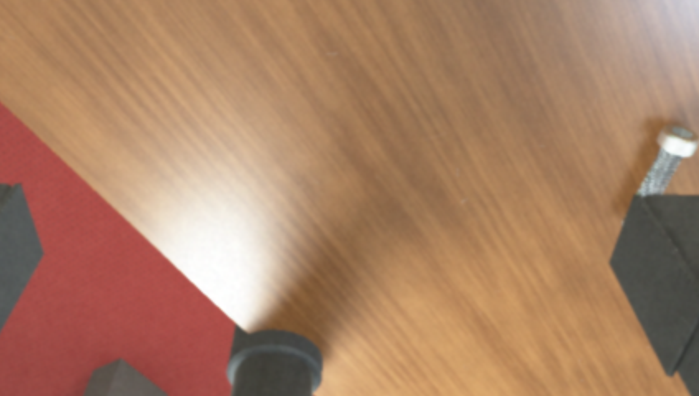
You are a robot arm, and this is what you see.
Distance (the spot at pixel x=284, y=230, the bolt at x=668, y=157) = 287 mm.
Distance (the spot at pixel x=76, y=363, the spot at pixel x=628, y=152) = 1526 mm.
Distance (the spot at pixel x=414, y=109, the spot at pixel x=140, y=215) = 233 mm.
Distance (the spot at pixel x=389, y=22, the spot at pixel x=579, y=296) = 306 mm.
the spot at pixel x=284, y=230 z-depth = 504 mm.
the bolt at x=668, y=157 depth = 438 mm.
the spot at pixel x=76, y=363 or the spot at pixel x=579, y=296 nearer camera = The spot at pixel x=579, y=296.
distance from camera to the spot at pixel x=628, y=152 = 458 mm.
